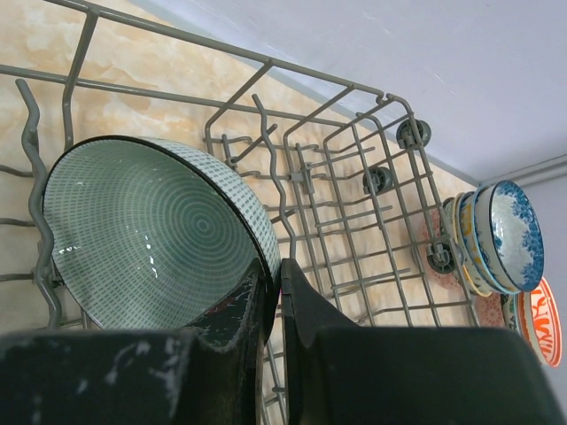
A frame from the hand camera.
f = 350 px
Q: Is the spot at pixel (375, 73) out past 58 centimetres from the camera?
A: No
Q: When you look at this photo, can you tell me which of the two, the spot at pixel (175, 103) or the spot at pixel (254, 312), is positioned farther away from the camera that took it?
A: The spot at pixel (175, 103)
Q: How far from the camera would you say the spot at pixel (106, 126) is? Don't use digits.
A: Twenty-three centimetres
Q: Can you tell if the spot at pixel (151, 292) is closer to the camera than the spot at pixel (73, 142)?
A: Yes
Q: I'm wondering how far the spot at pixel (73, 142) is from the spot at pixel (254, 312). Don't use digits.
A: Twenty centimetres
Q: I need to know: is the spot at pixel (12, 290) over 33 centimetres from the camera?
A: No
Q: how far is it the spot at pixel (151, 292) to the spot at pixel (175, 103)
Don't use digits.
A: Sixteen centimetres
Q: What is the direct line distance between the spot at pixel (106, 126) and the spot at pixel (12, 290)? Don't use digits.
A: Twelve centimetres
